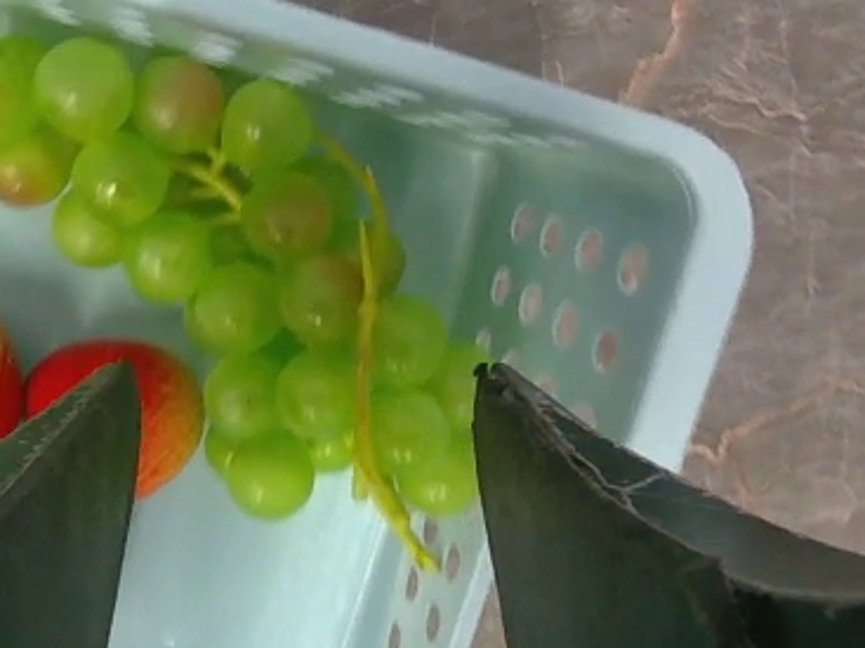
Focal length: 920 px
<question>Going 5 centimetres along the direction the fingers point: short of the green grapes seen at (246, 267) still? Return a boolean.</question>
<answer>False</answer>
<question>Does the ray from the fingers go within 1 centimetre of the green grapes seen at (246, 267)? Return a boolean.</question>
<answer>False</answer>
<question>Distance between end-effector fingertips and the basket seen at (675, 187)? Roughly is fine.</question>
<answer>7 centimetres.</answer>
